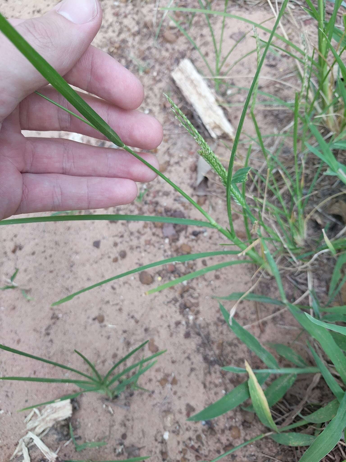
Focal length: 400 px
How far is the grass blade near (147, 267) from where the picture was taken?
~9.7 inches
